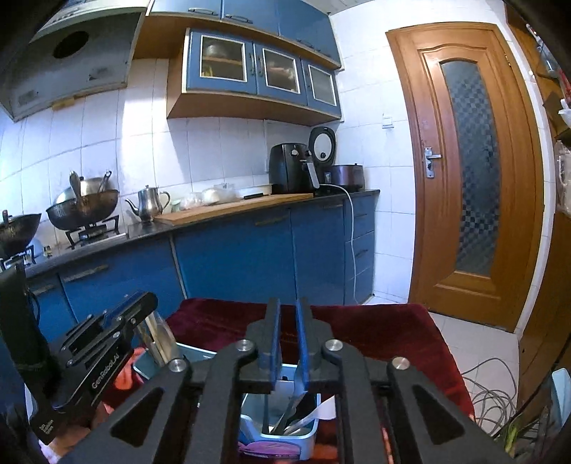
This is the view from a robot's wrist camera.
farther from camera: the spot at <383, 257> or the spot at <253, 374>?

spot at <383, 257>

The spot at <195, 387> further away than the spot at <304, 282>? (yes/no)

No.

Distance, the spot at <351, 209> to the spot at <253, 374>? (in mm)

1167

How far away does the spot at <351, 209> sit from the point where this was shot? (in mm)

1146

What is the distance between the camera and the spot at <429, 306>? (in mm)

1182

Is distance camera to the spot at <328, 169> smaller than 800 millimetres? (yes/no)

No.

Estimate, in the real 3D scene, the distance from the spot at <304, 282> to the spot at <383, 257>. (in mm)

736

